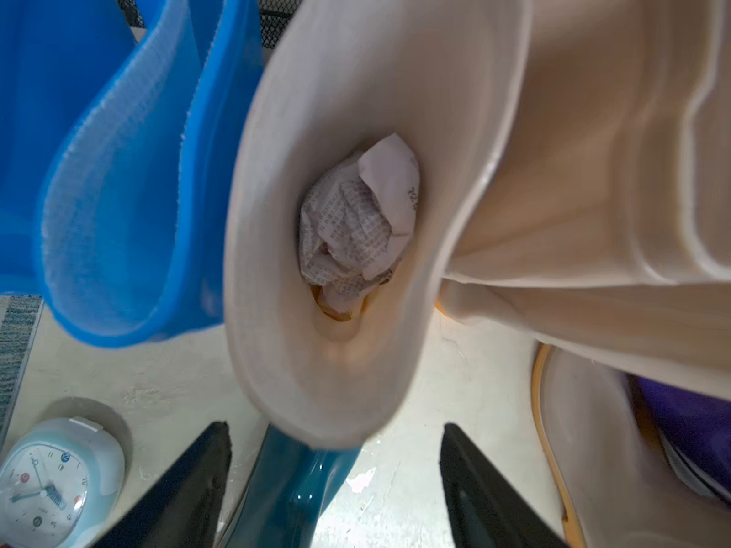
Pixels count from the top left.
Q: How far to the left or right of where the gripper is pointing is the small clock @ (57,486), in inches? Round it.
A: 10 in to the left
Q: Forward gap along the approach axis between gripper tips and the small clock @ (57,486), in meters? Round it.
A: about 0.10 m
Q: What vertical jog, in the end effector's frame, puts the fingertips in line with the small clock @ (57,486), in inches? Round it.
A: 8 in down
